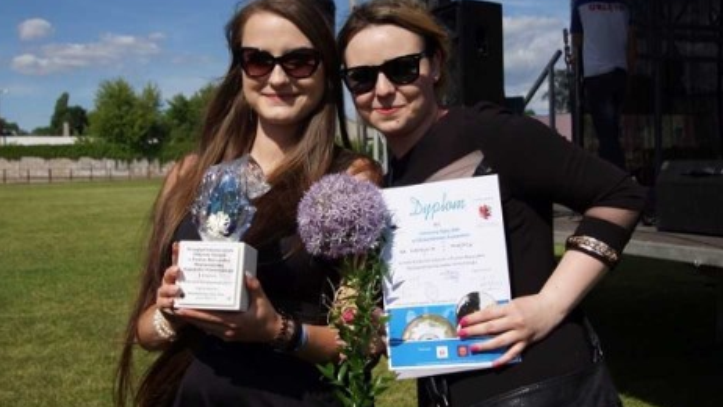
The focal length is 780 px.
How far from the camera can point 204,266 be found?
1512 mm

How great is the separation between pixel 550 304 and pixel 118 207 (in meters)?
25.6

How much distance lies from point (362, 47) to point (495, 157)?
0.37 meters

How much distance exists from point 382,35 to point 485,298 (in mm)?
593

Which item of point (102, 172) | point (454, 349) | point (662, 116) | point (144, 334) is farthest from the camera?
point (102, 172)

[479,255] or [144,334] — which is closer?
[479,255]

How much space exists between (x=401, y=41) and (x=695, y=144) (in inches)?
283

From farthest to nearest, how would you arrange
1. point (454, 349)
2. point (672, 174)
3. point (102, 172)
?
point (102, 172), point (672, 174), point (454, 349)

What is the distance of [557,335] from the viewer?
5.13 feet

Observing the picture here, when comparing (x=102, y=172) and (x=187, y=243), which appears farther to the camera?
(x=102, y=172)

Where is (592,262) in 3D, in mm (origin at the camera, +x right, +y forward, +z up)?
(469, 1585, -119)

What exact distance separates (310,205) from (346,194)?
0.08m

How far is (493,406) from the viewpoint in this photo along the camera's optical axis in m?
1.51

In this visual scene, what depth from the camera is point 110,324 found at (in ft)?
24.7

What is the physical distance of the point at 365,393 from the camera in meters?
1.52

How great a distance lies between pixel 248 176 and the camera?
1673 mm

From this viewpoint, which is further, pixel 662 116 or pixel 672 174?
pixel 662 116

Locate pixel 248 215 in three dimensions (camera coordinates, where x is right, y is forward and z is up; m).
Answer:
(-0.23, 1.60, -0.02)

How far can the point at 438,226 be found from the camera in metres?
1.53

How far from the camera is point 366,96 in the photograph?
5.51 feet

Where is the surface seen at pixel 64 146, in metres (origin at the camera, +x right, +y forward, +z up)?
(-26.09, 69.13, 5.04)

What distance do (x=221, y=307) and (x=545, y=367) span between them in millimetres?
639

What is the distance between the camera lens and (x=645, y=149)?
310 inches
